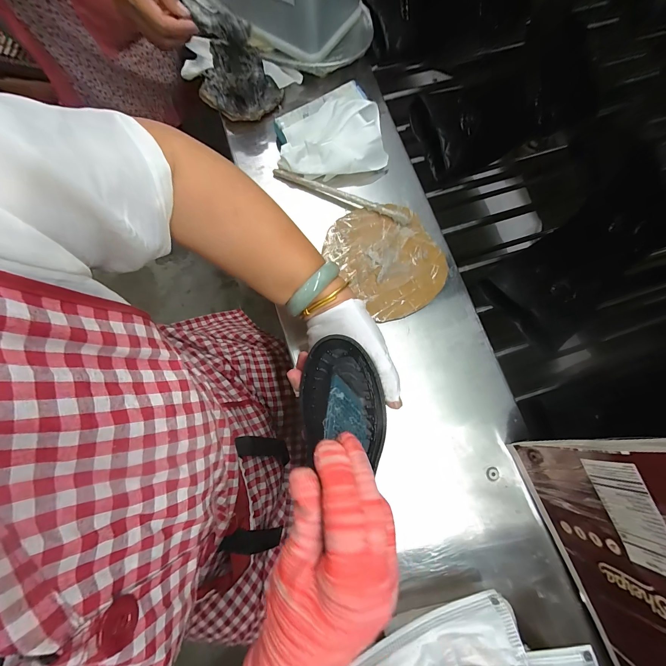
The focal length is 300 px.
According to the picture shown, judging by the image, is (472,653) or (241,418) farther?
(241,418)

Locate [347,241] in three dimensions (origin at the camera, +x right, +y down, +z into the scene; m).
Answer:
(0.020, -0.120, 0.398)

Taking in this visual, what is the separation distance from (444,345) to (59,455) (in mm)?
359

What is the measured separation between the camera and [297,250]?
0.296m

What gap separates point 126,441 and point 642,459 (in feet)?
1.126

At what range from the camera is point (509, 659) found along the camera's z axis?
269mm

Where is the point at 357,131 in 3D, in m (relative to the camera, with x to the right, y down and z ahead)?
(0.033, -0.273, 0.410)

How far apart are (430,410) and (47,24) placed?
0.909m

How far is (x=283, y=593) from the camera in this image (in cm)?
16.4

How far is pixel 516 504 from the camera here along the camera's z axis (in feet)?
1.121

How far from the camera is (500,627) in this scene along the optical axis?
0.275 metres

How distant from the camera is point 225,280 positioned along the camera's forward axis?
3.827 ft

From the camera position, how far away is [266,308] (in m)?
1.211

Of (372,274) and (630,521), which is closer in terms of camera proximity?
(630,521)

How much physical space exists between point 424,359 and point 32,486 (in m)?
0.345

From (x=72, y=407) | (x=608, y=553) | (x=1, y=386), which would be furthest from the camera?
(x=608, y=553)

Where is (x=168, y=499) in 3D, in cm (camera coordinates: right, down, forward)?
(-10.8, 10.9, 19.9)

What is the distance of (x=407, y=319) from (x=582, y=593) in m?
0.335

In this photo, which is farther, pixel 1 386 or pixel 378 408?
pixel 378 408

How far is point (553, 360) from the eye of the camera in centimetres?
38.2

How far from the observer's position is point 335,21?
44.0cm

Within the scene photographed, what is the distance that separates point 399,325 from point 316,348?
0.151 m

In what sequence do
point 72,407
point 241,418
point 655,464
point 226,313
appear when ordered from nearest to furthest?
1. point 72,407
2. point 655,464
3. point 241,418
4. point 226,313
